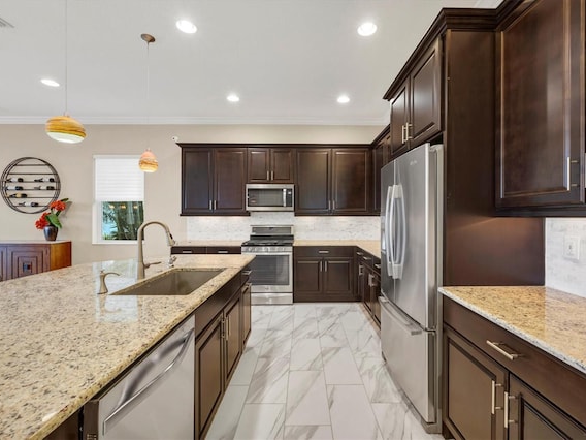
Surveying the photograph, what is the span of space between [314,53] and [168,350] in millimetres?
2886

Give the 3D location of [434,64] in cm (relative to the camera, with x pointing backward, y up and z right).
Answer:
(-164, 96, 89)

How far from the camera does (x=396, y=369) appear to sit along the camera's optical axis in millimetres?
2021

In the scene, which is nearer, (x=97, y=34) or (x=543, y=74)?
(x=543, y=74)

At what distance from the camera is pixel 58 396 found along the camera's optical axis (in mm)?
635

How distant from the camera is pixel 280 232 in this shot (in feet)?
15.2

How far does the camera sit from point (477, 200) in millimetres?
1564

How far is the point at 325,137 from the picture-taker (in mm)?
4723

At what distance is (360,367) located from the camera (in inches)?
93.6

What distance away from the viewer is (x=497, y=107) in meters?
1.52

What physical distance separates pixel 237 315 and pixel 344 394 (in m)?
1.02

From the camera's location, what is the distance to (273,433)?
170cm

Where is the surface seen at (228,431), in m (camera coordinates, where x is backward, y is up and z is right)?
(-1.73, -1.33, -0.40)

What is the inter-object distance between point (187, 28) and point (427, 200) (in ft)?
8.30

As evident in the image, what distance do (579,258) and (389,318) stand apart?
4.04 feet

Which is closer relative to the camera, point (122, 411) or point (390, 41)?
point (122, 411)

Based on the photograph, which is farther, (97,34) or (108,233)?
(108,233)

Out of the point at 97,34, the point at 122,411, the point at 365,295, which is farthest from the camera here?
the point at 365,295

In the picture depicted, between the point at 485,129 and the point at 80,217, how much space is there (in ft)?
19.0

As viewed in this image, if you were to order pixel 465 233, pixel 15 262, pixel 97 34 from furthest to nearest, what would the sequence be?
pixel 15 262, pixel 97 34, pixel 465 233

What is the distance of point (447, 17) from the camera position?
4.98ft

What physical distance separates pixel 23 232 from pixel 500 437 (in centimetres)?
662

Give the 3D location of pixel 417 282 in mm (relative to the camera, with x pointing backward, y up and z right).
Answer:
(-1692, -400, 799)
